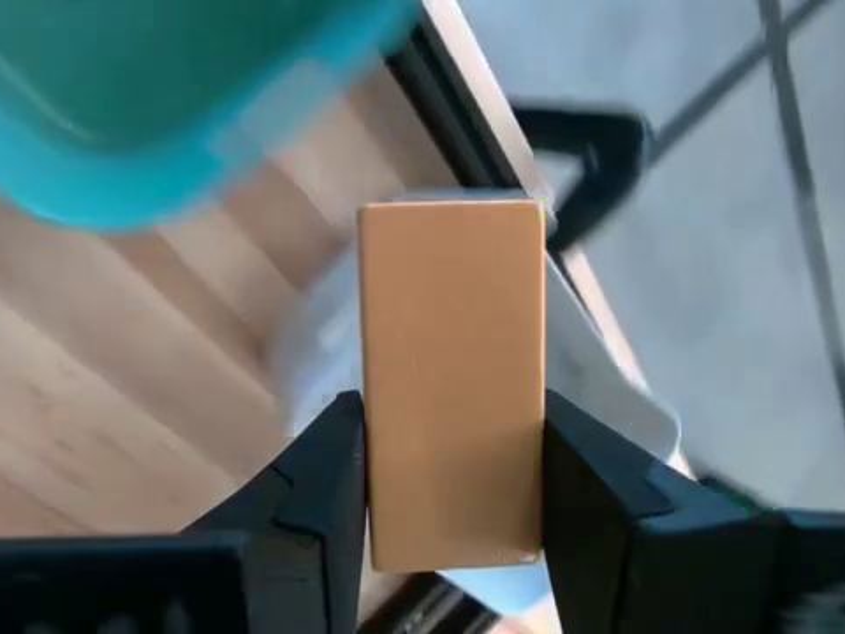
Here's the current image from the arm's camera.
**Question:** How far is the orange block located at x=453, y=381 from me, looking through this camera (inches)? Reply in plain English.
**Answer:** Approximately 3.4 inches.

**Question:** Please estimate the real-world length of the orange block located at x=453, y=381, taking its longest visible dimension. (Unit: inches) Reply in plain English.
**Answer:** around 2.3 inches

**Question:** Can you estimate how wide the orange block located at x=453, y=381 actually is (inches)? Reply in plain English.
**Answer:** 1.1 inches or so.

